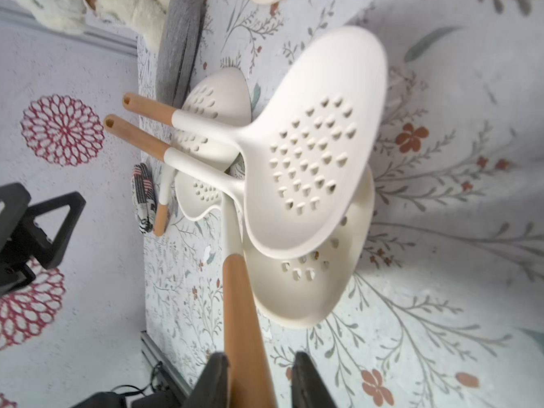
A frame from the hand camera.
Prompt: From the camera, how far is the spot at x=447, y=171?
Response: Roughly 12 cm

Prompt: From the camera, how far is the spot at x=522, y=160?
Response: Roughly 10 cm

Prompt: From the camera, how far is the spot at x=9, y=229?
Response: Roughly 19 cm

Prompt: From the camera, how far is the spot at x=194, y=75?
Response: Roughly 37 cm

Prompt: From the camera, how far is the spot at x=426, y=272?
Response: Roughly 13 cm

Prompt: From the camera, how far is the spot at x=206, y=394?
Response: Roughly 7 cm

